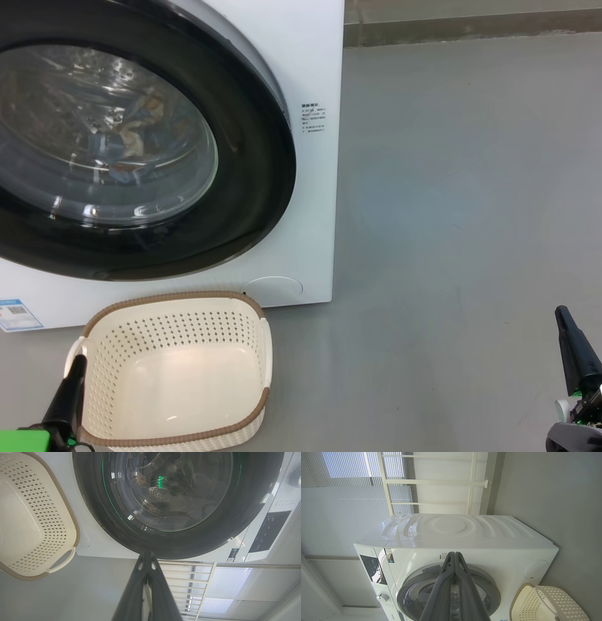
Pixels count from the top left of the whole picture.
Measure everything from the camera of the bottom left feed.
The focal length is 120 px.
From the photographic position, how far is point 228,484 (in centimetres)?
26.7

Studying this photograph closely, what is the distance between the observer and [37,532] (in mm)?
381

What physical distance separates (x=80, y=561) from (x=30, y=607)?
0.810 ft

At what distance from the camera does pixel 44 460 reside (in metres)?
0.303

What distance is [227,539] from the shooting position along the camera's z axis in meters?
0.314

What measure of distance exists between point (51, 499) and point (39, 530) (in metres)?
0.135

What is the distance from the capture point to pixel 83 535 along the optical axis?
441 millimetres

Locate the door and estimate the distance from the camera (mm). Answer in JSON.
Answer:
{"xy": [169, 550], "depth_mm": 369}

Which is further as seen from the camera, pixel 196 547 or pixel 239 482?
pixel 196 547

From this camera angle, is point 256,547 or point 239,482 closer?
point 239,482

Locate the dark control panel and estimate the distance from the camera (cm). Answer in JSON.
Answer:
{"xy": [268, 531], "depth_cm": 35.0}

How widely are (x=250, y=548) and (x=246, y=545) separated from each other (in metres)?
0.025

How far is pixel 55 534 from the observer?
39.4cm

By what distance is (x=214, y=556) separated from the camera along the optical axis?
16.24 inches

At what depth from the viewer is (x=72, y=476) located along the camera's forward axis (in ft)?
1.051

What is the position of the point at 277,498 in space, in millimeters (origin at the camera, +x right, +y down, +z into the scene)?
(340, -92, 290)

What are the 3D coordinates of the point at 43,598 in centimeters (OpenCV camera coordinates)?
(-38.0, 23.2, 38.2)

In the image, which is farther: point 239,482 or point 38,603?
point 38,603

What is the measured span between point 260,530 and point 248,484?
19.3cm
